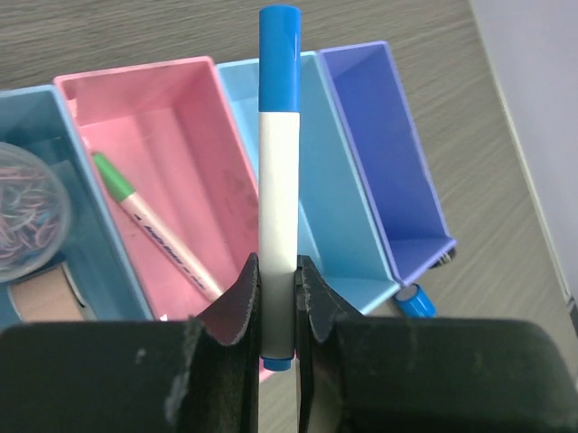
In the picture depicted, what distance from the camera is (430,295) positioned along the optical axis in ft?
1.228

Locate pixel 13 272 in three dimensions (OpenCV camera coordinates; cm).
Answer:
(-11.9, 2.3, 15.1)

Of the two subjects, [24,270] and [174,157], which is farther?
[174,157]

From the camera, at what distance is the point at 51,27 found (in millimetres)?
211

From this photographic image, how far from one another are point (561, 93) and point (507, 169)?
160 millimetres

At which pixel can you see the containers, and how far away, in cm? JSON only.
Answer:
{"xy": [153, 77], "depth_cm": 18.1}

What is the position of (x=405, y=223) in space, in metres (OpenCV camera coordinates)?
(0.101, 0.004, 0.308)

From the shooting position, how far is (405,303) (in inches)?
12.98

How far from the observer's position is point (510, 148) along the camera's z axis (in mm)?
496

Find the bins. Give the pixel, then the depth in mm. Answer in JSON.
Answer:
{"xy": [384, 162], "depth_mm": 300}

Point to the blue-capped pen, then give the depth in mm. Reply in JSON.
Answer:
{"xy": [278, 180], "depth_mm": 112}

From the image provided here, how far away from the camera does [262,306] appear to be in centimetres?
11.8

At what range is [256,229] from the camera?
0.204m

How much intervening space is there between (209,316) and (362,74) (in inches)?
9.82

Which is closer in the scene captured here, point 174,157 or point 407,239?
point 174,157

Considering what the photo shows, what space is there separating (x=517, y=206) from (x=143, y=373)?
571 mm

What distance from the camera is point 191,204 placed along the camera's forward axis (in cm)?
24.3

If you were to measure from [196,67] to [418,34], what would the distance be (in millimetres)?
322

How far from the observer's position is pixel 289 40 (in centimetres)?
10.3

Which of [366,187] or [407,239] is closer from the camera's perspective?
[366,187]
